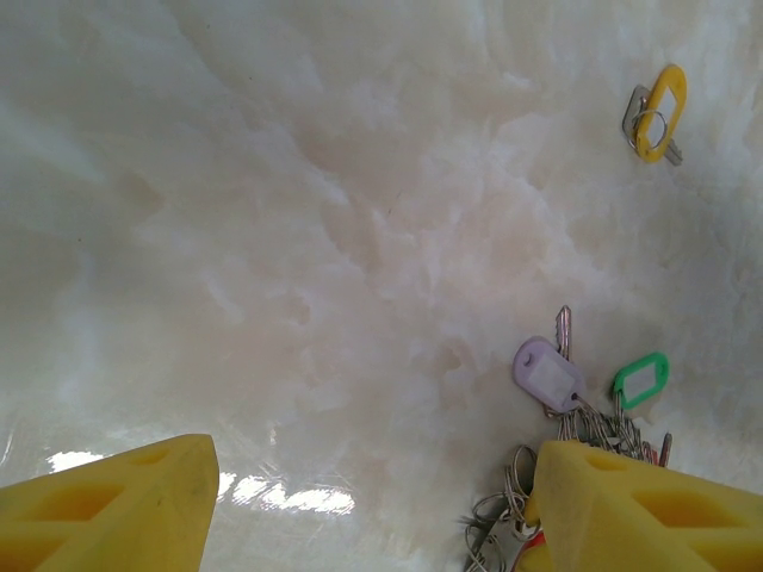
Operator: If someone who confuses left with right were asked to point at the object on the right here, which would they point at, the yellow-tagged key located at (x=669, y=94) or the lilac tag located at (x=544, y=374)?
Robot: the lilac tag
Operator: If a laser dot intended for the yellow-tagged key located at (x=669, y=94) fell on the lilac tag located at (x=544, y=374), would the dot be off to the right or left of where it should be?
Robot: left
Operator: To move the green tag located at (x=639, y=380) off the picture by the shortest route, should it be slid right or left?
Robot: right
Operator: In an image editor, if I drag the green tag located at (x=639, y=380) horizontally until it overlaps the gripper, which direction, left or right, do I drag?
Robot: left
